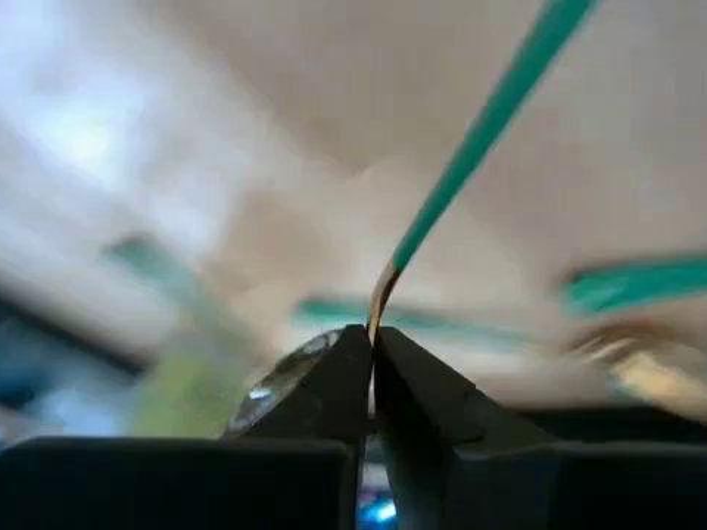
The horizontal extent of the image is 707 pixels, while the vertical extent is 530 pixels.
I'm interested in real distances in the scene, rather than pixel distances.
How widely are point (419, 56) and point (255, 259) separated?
0.112 m

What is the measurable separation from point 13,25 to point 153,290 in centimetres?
14.7

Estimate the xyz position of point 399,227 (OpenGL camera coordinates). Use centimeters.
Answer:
(1.4, 1.2, -15.0)

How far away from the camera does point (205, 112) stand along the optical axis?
0.426 feet

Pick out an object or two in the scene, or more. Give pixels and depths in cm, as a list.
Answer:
- green-handled utensil [485,124]: 11.1 cm

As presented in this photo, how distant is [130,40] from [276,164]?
4.9cm

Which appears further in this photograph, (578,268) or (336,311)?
(336,311)

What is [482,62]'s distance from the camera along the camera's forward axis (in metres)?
0.100

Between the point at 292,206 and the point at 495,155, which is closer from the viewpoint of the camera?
the point at 495,155

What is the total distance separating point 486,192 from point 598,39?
46mm

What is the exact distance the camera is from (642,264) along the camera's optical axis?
136 millimetres

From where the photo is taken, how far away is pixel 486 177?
12.4 cm

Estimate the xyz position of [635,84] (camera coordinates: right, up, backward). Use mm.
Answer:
(55, 35, -96)

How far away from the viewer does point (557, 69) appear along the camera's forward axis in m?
0.097

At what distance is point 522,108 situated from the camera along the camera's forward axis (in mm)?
106

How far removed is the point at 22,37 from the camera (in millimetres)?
123

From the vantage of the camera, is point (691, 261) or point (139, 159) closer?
point (691, 261)

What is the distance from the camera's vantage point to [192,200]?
16.7 centimetres
